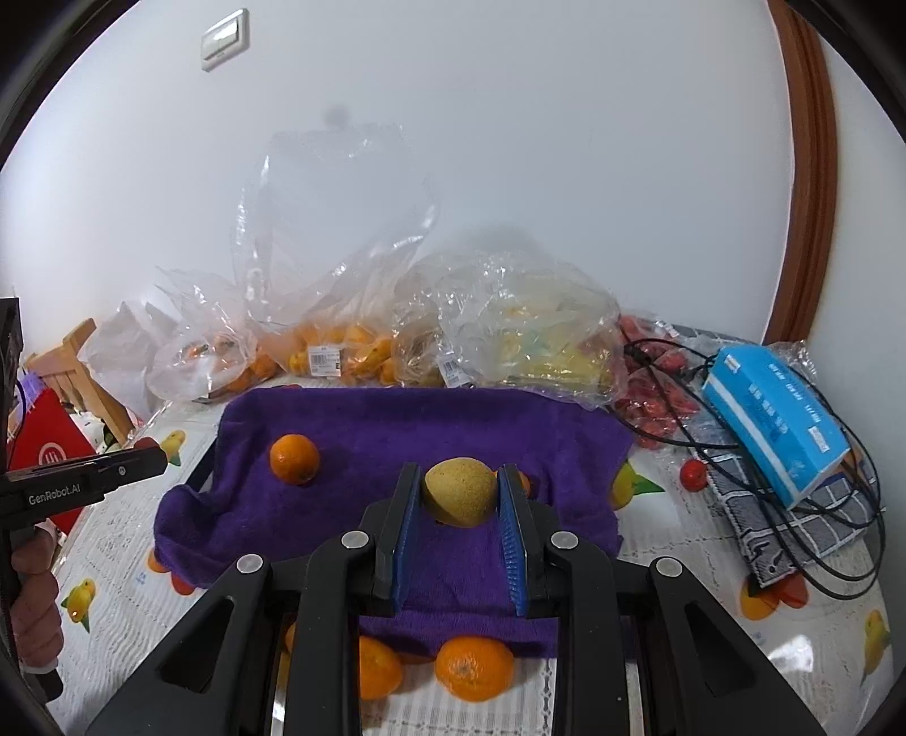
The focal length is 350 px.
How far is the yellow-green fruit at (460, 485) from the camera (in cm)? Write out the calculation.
Real size ≈ 2.3 cm
Edges: (458, 527), (462, 457)
Size in the image = √((462 - 458)² + (527 - 457)²) = 70 px
Depth = focal length × real size / size in the image = 350 × 2.3 / 70 = 11.5 cm
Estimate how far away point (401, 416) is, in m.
0.324
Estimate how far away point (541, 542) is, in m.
0.078
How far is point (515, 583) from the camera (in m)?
0.073
